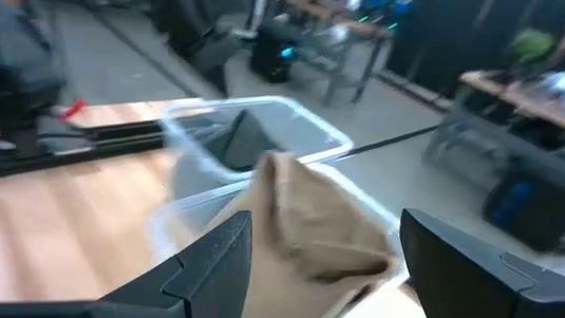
Q: Point x=527, y=11: how much farther than point x=74, y=136? In millimeters, please. Answer in JSON.
A: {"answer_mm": 3197}
Q: closer one? point x=109, y=10 / point x=509, y=64
Answer in JSON.
A: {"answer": "point x=509, y=64"}
Q: Need to know the nearer one: point x=332, y=255 or point x=26, y=48. Answer in JSON.
A: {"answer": "point x=332, y=255"}
Q: please estimate depth for point x=134, y=241
In millimeters, please. Answer in JSON.
A: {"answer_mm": 468}
